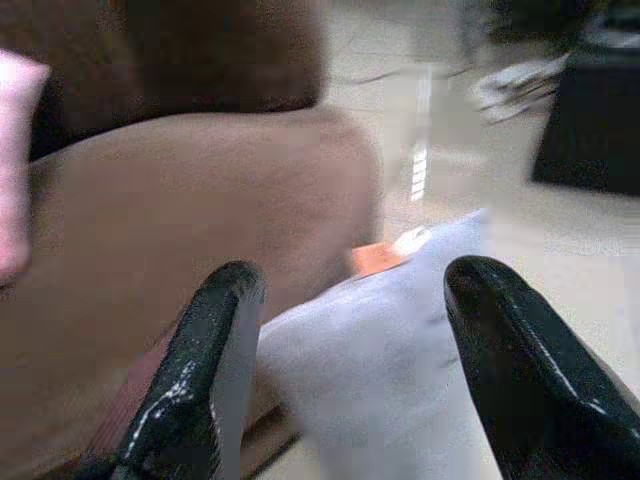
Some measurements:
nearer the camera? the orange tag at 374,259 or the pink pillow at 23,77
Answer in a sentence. In the depth comparison of the orange tag at 374,259 and the pink pillow at 23,77, the closer one is the orange tag.
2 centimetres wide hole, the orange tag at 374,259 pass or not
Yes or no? no
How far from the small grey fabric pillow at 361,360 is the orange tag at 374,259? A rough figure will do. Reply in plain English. Straight-line distance, the orange tag at 374,259 to the small grey fabric pillow at 361,360: 10 centimetres.
